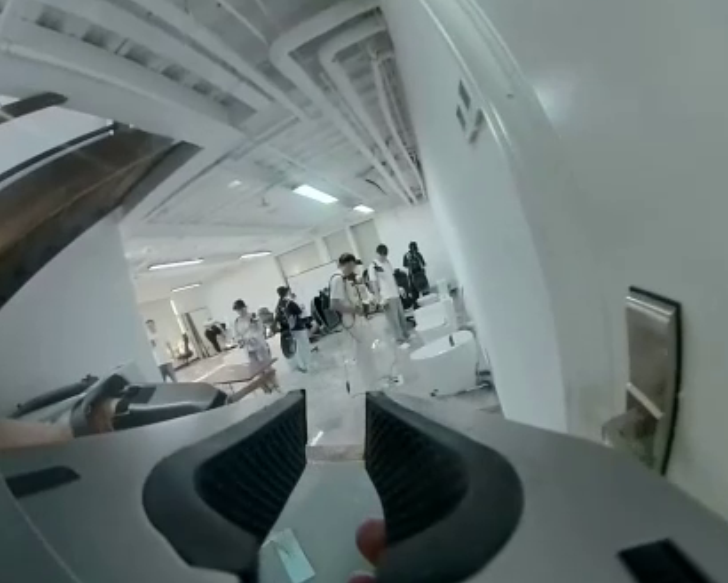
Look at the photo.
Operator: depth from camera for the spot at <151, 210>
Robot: 6 feet.
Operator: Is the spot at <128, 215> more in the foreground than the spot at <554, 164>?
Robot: No.
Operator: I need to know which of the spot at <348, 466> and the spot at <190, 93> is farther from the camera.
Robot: The spot at <348, 466>.
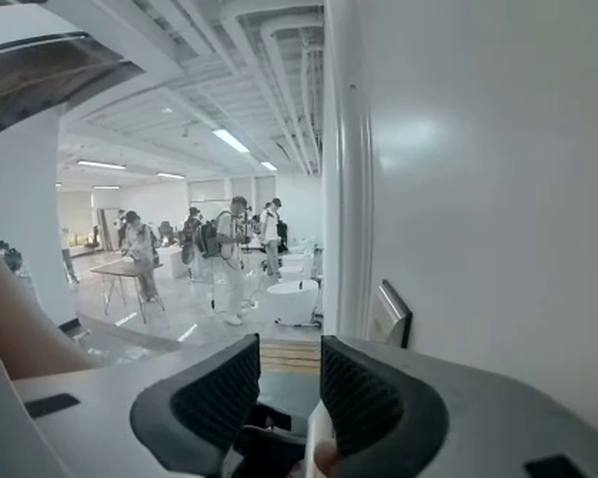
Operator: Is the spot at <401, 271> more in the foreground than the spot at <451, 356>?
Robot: No.
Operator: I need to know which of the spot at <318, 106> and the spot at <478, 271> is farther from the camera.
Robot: The spot at <318, 106>.
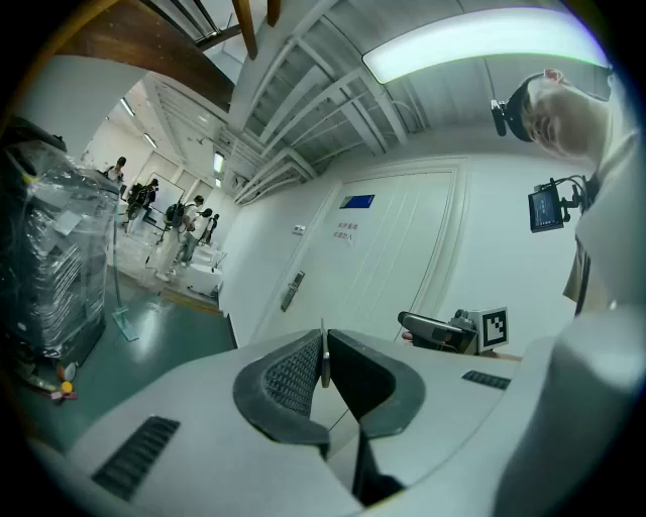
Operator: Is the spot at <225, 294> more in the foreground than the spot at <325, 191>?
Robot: No.
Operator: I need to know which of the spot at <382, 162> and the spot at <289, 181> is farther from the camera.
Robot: The spot at <289, 181>.
